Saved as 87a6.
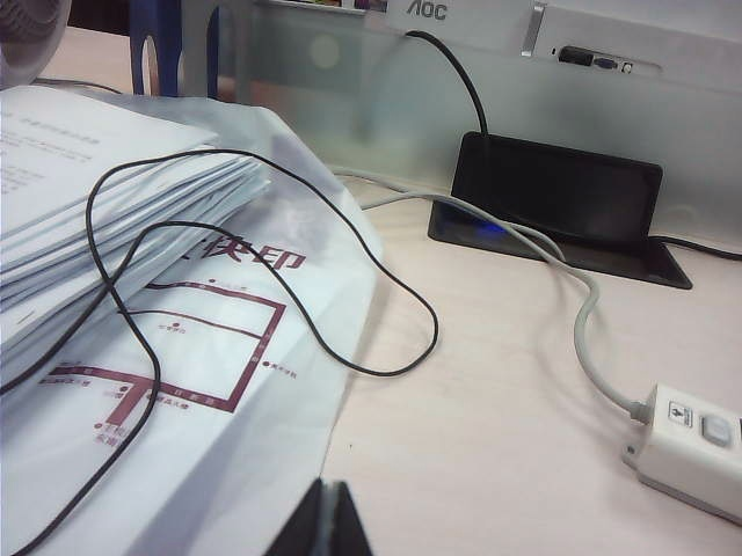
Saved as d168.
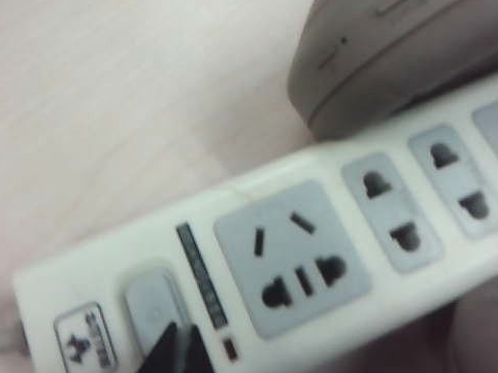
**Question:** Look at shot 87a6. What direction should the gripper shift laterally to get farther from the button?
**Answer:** Left.

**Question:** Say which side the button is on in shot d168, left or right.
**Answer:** Left.

